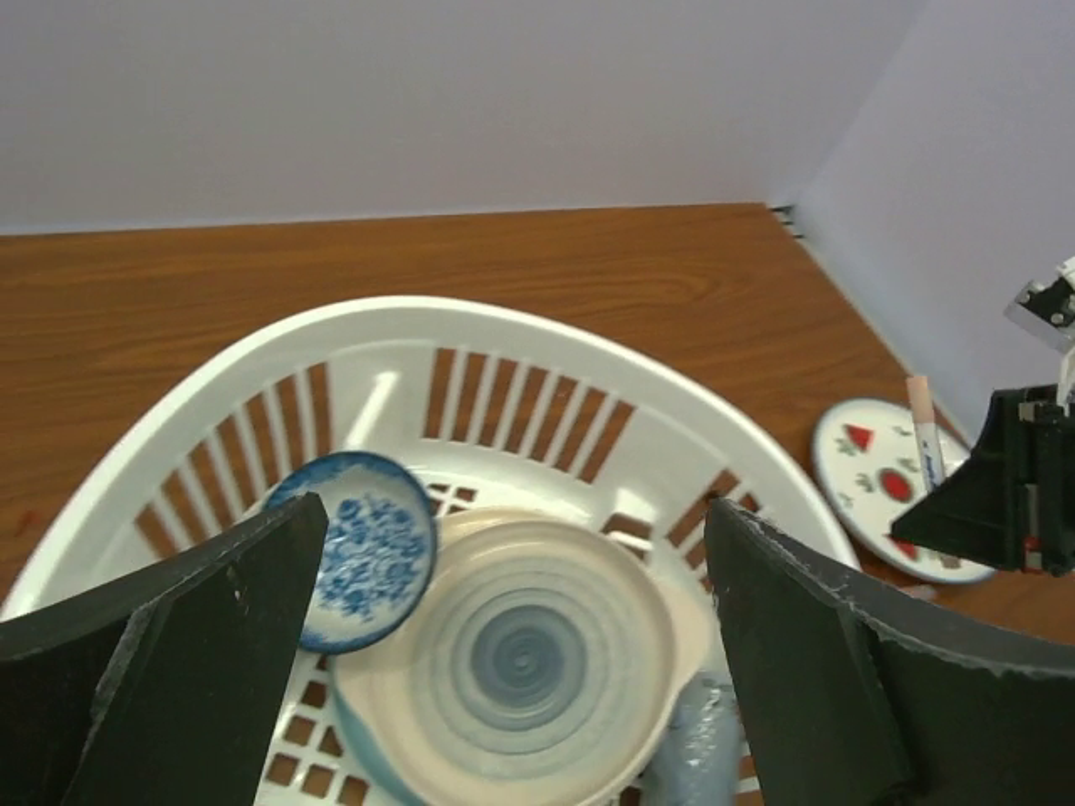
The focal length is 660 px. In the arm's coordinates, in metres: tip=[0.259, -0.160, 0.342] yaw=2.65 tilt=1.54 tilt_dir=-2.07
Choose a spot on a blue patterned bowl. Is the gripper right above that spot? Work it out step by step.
Blue patterned bowl: pixel (378, 558)
Going straight down, the gripper lands at: (416, 766)
Error right in the image ≈ -0.037 m
Error up in the image ≈ 0.121 m
Image right, in the arm's axes = (cos(yaw), sin(yaw)) = (cos(2.65), sin(2.65)) = (-0.882, 0.472)
Image up, in the arm's axes = (-sin(yaw), cos(yaw)) = (-0.472, -0.882)
Move = error right × image right + error up × image up = -0.037 × (-0.882, 0.472) + 0.121 × (-0.472, -0.882) = (-0.024, -0.124) m
Target = tip + move = (0.259, -0.160) + (-0.024, -0.124) = (0.235, -0.284) m
Distance to move = √((-0.024)² + (-0.124)²) = 0.126 m
Lined up (within 0.02 m)? 0.126 ≥ 0.02, so no
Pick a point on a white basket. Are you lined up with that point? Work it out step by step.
White basket: pixel (509, 407)
Going straight down, the gripper lands at: (416, 766)
Error right in the image ≈ 0.039 m
Error up in the image ≈ 0.234 m
Image right, in the arm's axes = (cos(yaw), sin(yaw)) = (cos(2.65), sin(2.65)) = (-0.882, 0.472)
Image up, in the arm's axes = (-sin(yaw), cos(yaw)) = (-0.472, -0.882)
Move = error right × image right + error up × image up = 0.039 × (-0.882, 0.472) + 0.234 × (-0.472, -0.882) = (-0.145, -0.188) m
Target = tip + move = (0.259, -0.160) + (-0.145, -0.188) = (0.114, -0.348) m
Distance to move = √((-0.145)² + (-0.188)²) = 0.237 m
Lined up (within 0.02 m)? 0.237 ≥ 0.02, so no
